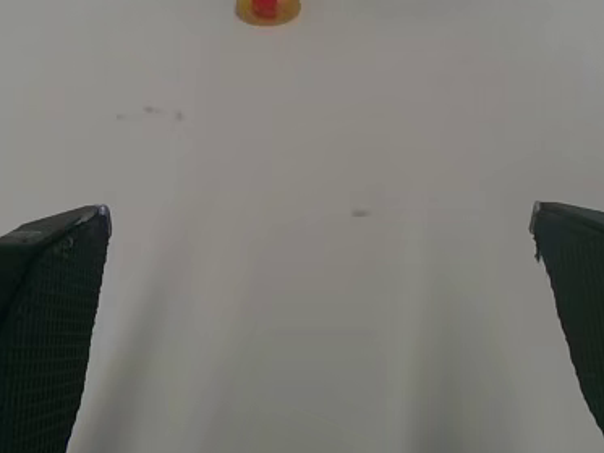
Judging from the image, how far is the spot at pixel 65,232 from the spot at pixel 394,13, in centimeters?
23.4 centimeters

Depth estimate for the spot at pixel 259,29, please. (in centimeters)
28.0 centimeters

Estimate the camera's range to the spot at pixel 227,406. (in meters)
0.169 meters

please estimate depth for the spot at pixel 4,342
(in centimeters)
6.5 centimeters

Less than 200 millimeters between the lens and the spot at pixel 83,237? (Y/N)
Y

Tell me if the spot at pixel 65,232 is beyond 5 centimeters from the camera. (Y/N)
Y

